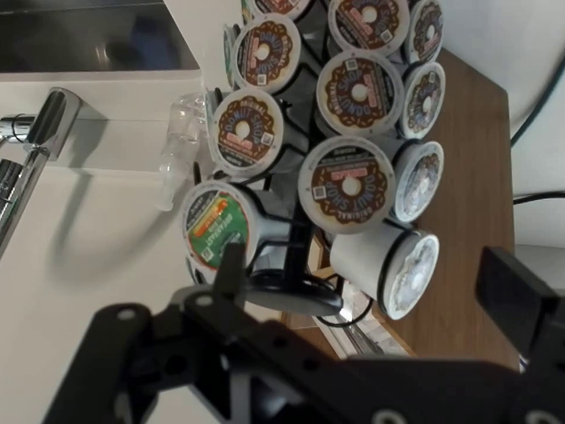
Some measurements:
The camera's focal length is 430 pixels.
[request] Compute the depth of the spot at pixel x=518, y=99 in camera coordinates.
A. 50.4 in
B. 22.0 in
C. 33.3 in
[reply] B
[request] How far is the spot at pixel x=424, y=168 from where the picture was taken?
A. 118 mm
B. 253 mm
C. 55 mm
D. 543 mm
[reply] B
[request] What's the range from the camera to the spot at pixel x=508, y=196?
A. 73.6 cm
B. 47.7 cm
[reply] B
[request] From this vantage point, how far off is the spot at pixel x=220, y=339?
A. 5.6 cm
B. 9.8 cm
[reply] B
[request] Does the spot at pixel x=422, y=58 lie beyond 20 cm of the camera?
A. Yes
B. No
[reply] A
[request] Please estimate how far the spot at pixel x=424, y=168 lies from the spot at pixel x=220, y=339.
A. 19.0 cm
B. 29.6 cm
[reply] A
